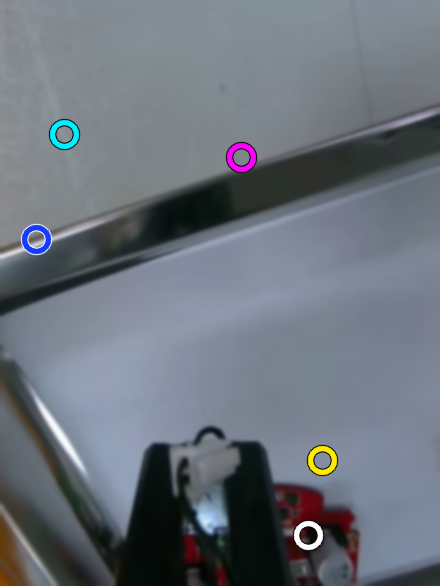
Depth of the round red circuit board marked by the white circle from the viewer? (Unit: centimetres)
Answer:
About 17.6 centimeters
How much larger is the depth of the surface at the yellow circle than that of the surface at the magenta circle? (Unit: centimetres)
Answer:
About 4.8 centimeters
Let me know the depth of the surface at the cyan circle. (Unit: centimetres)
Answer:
About 11.4 centimeters
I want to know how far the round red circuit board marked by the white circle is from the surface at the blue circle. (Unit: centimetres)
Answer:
About 17.5 centimeters
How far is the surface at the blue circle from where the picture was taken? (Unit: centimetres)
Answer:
About 9.5 centimeters
